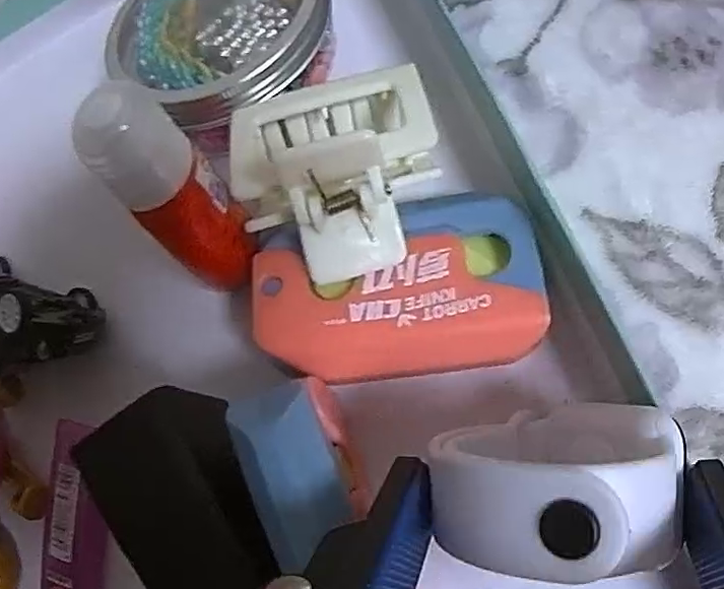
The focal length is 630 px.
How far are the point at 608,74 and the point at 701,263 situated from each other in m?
0.069

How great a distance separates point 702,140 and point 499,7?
8.3cm

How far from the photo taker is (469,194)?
156mm

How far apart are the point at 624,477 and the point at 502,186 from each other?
0.313 ft

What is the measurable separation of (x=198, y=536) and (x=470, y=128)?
0.129m

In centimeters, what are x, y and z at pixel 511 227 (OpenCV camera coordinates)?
(3.6, -1.6, 14.7)

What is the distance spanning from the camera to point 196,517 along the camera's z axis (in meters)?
0.119

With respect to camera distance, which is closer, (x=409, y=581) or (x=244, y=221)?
(x=409, y=581)

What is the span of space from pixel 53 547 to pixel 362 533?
114mm

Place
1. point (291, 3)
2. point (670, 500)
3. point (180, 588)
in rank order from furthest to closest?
1. point (291, 3)
2. point (180, 588)
3. point (670, 500)

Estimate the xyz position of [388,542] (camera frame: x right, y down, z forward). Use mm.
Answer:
(3, 37, 90)

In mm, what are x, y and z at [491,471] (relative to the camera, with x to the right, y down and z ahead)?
(20, 28, 95)

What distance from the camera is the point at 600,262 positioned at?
0.532ft

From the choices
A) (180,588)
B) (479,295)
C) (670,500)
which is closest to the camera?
(670,500)

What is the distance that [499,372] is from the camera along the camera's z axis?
6.10 inches

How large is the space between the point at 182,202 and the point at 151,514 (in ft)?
0.210

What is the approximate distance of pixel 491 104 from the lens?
0.495 ft

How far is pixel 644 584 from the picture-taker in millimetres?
133

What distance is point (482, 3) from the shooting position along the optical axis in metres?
0.197

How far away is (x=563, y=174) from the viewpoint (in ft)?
0.563

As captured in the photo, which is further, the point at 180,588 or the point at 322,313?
the point at 322,313

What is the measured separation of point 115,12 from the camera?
22.3 centimetres

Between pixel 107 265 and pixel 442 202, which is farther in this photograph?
pixel 107 265
